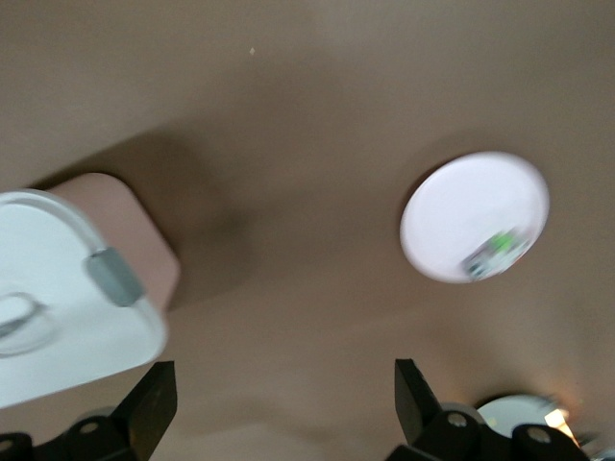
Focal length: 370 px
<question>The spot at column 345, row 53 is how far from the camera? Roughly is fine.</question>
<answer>Its depth is about 417 millimetres.</answer>
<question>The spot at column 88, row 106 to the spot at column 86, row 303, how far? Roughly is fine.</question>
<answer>Approximately 240 millimetres.</answer>
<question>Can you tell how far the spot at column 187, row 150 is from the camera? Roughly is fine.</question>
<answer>476 millimetres.</answer>
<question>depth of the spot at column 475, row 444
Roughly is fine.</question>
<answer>The depth is 94 millimetres.</answer>
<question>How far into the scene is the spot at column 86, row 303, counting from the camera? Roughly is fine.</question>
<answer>Depth: 398 millimetres.</answer>
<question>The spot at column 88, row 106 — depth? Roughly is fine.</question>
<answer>The spot at column 88, row 106 sits about 454 millimetres away.</answer>
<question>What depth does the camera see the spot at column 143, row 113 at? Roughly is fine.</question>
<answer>Its depth is about 456 millimetres.</answer>
